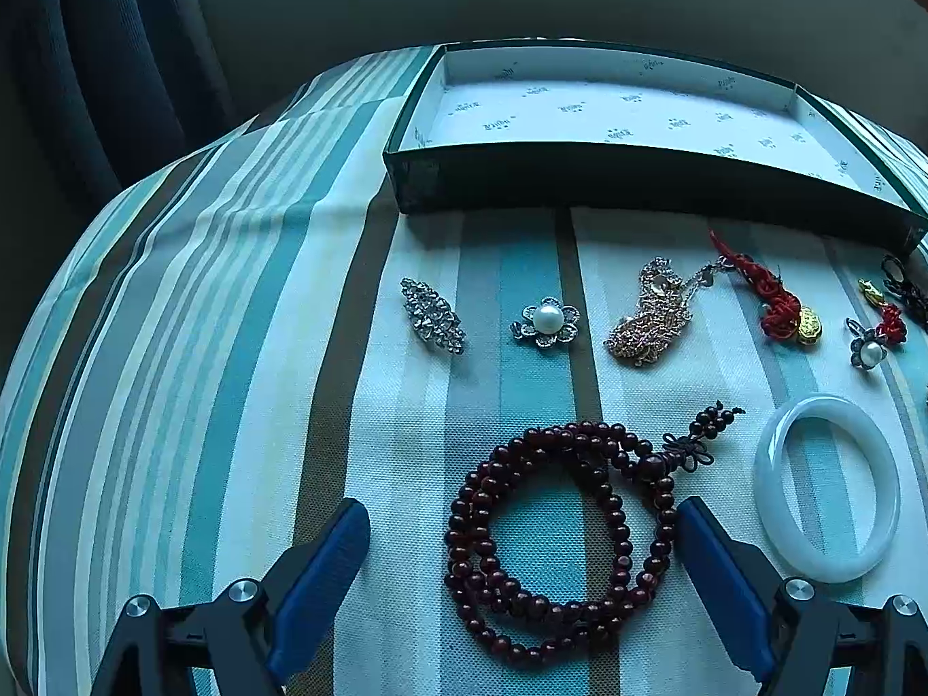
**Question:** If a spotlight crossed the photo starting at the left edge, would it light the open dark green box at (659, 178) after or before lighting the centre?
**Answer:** After

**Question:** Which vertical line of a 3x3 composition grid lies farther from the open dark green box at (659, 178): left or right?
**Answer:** Left

